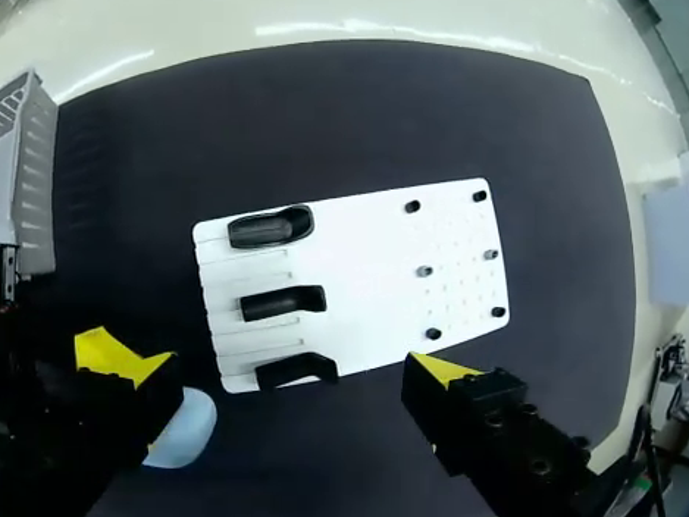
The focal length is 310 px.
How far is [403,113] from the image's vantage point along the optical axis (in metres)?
0.296

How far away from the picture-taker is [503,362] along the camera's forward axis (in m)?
0.307

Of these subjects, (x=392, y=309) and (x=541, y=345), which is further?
(x=541, y=345)

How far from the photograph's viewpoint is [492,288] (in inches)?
11.82

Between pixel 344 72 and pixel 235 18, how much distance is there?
155mm

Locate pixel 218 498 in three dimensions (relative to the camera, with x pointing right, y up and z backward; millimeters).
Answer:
(-125, -266, -243)

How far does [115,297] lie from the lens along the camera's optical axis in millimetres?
236

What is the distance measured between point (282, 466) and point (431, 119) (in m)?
0.391

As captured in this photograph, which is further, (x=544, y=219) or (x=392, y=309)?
(x=544, y=219)

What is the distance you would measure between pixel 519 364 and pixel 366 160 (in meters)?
0.289

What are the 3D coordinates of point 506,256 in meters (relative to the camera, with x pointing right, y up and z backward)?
(0.179, 0.001, -0.311)

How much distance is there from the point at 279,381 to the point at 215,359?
6.6cm

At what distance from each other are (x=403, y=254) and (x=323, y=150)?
12.1cm

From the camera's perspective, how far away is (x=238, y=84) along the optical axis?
0.267 metres

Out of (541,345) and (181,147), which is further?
(541,345)

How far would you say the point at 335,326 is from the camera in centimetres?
26.8

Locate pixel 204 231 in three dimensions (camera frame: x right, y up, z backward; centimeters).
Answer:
(-12.0, 2.3, -25.0)

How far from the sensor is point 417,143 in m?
0.297

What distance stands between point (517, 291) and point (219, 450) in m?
0.356

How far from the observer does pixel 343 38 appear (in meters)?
0.293

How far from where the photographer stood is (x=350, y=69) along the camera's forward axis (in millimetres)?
289
